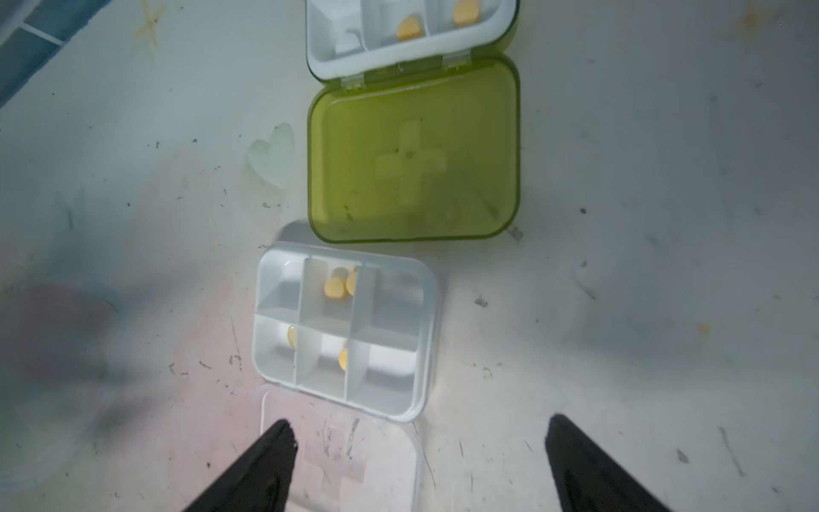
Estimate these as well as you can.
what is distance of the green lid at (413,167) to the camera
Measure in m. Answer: Roughly 0.137 m.
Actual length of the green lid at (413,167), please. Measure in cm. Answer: Roughly 10.6 cm.
